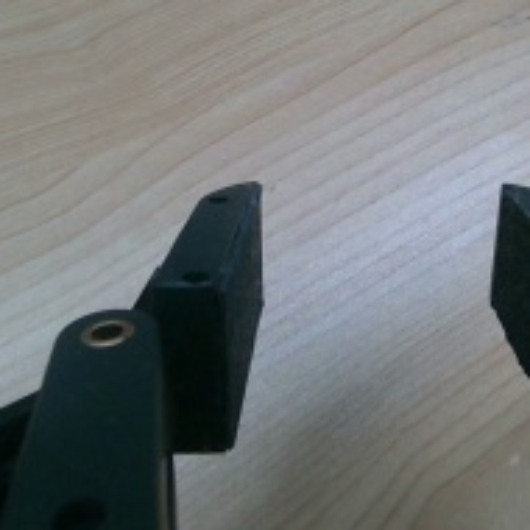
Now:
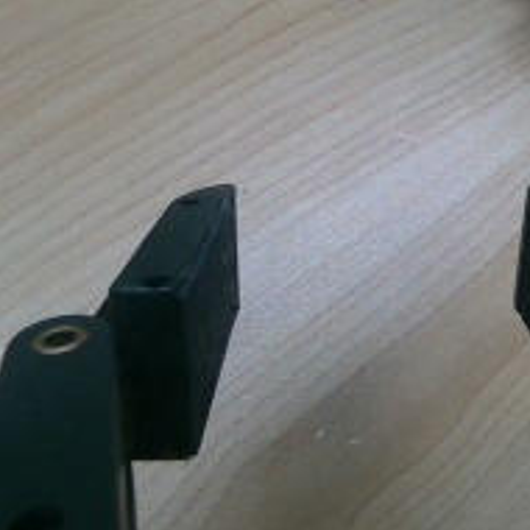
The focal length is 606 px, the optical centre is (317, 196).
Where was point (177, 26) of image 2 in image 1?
[345, 33]
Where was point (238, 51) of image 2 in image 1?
[408, 63]
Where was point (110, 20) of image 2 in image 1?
[279, 23]
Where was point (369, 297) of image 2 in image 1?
out of view
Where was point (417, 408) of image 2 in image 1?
out of view
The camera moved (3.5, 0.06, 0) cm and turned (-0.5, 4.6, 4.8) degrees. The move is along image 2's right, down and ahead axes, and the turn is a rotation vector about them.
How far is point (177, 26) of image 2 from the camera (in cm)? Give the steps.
In image 1: (345, 33)
Lens distortion: small
Corrected for the turn = (345, 33) rotated by (0.5, -4.6, -4.8) degrees = (282, 28)
Shift in x = 282 - 177 = 105 px
Pixels from centre = 282 - 317 = -35 px
Depth = (focal length * move right - pixels from centre * move ahead) / shift = (606 * 3.5 - (-35) * 0) / 105 = (2121 - 0) / 105 = 2121 / 105 = 20.2 cm
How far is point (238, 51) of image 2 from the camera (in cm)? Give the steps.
In image 1: (408, 63)
Lens distortion: small
Corrected for the turn = (408, 63) rotated by (0.5, -4.6, -4.8) degrees = (347, 53)
Shift in x = 347 - 238 = 109 px
Pixels from centre = 347 - 317 = 30 px
Depth = (focal length * move right - pixels from centre * move ahead) / shift = (606 * 3.5 - 30 * 0) / 109 = (2121 - 0) / 109 = 2121 / 109 = 19.5 cm
